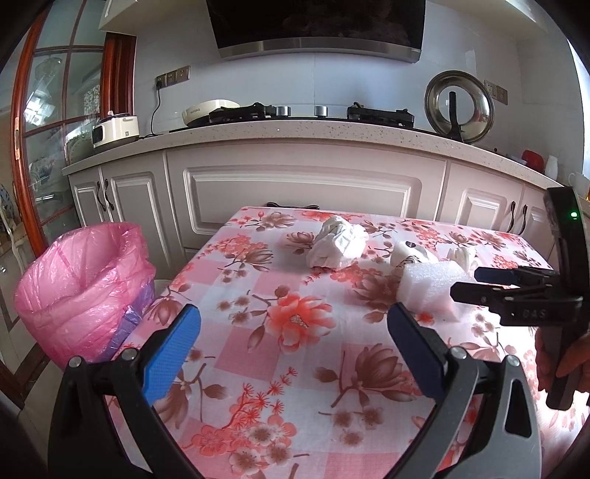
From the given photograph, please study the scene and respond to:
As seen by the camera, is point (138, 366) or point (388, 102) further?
point (388, 102)

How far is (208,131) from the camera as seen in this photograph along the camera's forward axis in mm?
464

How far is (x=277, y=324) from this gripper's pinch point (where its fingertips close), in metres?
0.11

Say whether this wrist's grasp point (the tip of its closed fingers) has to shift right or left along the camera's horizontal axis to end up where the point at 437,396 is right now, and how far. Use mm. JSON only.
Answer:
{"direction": "right", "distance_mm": 50}

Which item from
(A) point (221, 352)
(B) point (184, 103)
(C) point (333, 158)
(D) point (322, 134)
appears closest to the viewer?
(A) point (221, 352)

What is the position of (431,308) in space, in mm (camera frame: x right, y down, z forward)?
(164, 78, 227)

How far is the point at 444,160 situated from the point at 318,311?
449mm

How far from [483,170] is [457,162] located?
8.6 centimetres

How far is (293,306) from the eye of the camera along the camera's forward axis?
0.829ft

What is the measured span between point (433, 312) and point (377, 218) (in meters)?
0.28

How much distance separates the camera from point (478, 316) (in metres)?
0.21

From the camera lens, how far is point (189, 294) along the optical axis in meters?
0.27

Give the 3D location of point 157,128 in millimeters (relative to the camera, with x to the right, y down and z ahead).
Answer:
(-817, -680, 1053)

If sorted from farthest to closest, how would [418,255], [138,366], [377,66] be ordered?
[377,66] → [418,255] → [138,366]

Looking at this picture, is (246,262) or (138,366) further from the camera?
(246,262)

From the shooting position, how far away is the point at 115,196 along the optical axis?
648 millimetres

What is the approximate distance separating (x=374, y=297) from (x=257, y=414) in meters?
0.19

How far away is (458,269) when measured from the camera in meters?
0.22

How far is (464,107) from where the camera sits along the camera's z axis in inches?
20.91

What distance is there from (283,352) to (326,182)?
402 millimetres

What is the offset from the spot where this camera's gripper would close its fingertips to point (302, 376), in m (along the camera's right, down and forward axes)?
(0.007, 0.083, 0.045)

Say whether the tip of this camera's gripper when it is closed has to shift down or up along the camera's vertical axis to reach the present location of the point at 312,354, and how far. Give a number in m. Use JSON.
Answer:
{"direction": "down", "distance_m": 0.071}

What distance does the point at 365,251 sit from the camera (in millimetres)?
356

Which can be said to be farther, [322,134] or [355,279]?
[322,134]

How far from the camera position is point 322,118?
497 mm

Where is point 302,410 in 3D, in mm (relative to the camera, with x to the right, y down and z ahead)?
(6, 135, 147)

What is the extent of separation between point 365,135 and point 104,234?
0.53 m
